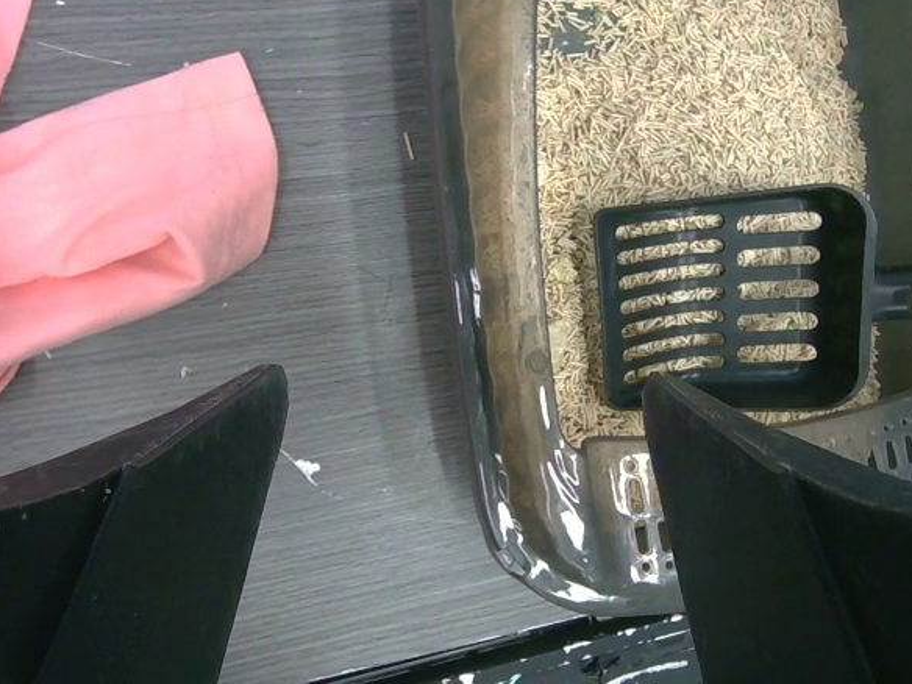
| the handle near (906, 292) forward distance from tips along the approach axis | 10 centimetres |
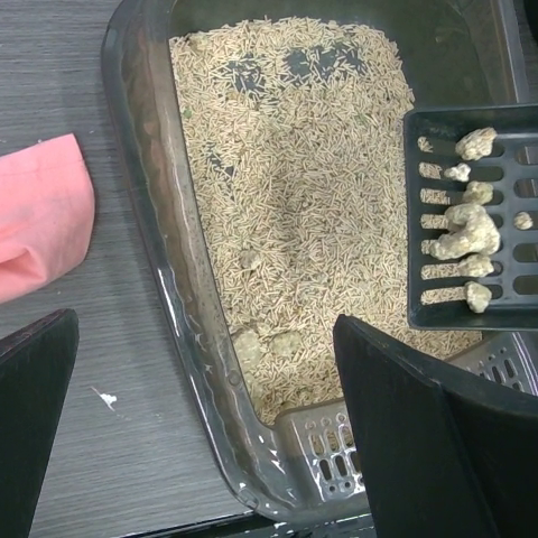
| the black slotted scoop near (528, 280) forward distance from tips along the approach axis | 4 centimetres |
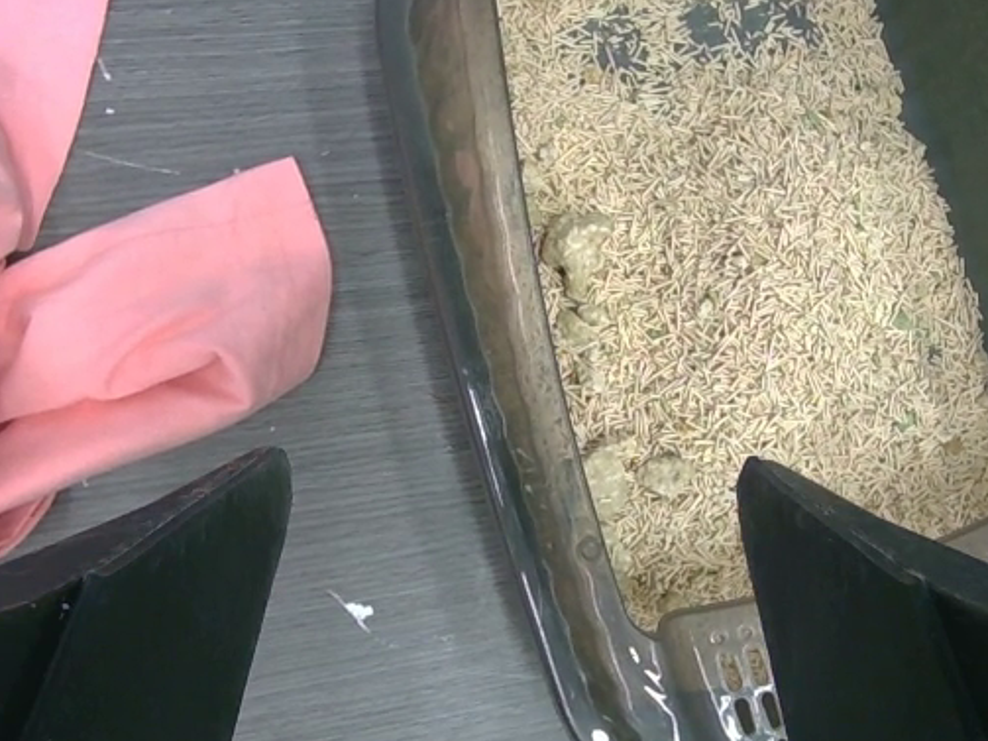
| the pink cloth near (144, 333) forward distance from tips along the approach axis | 11 centimetres |
